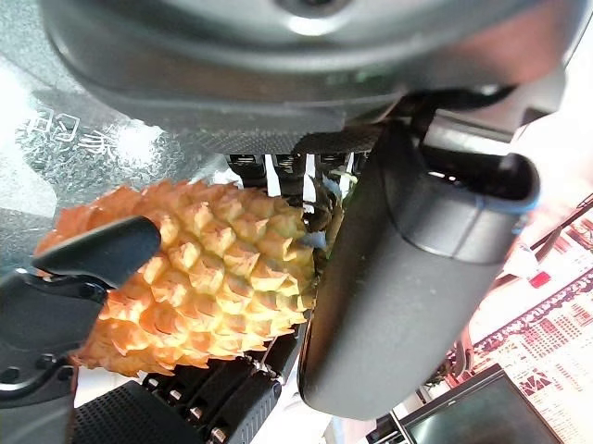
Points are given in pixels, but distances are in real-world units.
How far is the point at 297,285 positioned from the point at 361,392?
1.71 inches

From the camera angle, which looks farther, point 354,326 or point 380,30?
point 354,326

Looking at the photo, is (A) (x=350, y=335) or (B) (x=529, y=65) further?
(A) (x=350, y=335)

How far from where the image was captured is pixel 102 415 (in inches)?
5.28

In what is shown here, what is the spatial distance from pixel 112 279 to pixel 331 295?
8.0 cm

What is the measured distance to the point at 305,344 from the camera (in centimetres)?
10.1

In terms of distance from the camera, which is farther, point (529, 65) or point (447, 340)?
point (447, 340)

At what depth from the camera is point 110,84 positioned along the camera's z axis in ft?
0.16

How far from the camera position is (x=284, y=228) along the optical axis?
11.5cm

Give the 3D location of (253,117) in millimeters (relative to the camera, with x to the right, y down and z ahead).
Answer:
(-11, -24, 58)

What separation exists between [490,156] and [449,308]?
0.105 ft

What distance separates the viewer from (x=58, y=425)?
3.71 inches

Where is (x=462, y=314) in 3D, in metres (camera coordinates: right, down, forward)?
(0.033, 0.017, 0.061)

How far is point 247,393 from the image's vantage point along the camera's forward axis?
0.15m

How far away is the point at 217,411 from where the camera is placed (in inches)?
5.68

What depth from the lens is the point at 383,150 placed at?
0.06 meters

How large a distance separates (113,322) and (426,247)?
0.12 m

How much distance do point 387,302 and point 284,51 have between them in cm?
5.1

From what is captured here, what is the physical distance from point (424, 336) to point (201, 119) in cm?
6.8

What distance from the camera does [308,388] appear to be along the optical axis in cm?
9.2

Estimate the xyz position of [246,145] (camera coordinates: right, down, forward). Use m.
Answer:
(-0.019, -0.027, 0.086)
